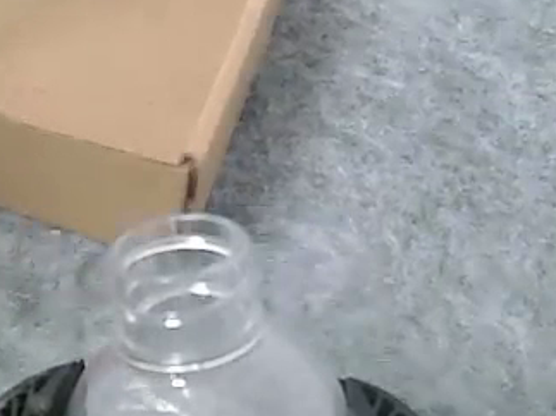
Query: Can you estimate how far the spot at pixel <539, 305> is from the spot at pixel <412, 196>? Use mm. Roughly is fine.
Result: 53 millimetres.
Query: What's the distance from my viewpoint to the spot at pixel <539, 305>? Use mm. Roughly is fine.
Result: 252 millimetres.
Query: Please tell me the depth of the spot at pixel <274, 133> as seen from the camera. Use mm. Roughly is fine.
Result: 267 millimetres.
Query: Does the spot at pixel <209, 186> lie beyond 100 millimetres of the camera?
Result: Yep.
Query: Estimate the distance between the camera and the spot at pixel <111, 128>. Use mm. Roughly is fine.
Result: 253 millimetres.
Query: Depth of the spot at pixel <412, 196> from the viewer? Use mm. Roughly is fine.
Result: 264 millimetres.
Query: Tell me which of the spot at pixel <234, 14> and the spot at pixel <260, 284> is more distant from the lens.
Result: The spot at pixel <234, 14>.
